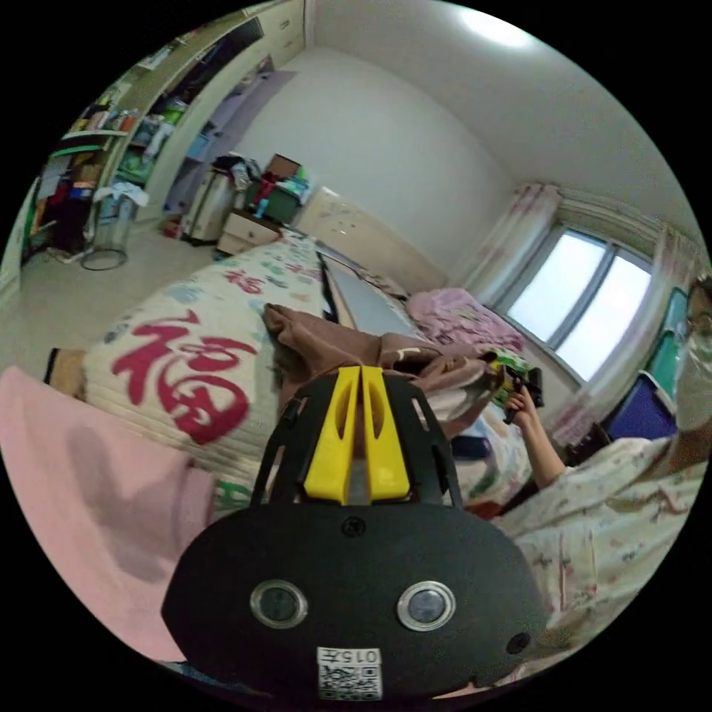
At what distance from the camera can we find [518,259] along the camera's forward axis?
2184mm

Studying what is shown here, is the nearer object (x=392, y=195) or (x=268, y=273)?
(x=268, y=273)

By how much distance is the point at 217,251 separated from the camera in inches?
75.99

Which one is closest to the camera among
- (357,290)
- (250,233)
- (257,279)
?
(257,279)

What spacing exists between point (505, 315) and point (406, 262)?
5.518ft

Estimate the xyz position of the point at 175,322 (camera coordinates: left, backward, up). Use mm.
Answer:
(311, -266, 70)

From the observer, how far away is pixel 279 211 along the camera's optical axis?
201.8cm

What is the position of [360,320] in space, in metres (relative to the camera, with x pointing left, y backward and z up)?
(-0.008, -0.897, 0.187)

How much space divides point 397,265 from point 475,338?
194.2cm

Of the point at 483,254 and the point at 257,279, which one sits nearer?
the point at 257,279

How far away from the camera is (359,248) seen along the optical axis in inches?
108.63

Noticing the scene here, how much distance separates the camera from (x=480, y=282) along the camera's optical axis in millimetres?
2486

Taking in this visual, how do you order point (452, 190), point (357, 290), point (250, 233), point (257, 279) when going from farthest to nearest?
point (452, 190)
point (250, 233)
point (357, 290)
point (257, 279)

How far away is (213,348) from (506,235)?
359.1 centimetres

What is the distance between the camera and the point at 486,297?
2.47m

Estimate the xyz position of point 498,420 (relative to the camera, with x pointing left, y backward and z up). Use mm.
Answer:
(-825, -1038, -333)

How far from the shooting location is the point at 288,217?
83.20 inches

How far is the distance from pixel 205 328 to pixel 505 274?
326.5 centimetres

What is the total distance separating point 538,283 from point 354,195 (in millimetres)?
2872

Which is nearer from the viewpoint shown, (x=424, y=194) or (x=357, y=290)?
(x=357, y=290)

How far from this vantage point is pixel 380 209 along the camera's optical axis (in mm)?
2542

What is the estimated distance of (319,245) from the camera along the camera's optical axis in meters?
2.53

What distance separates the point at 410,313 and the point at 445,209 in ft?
6.97
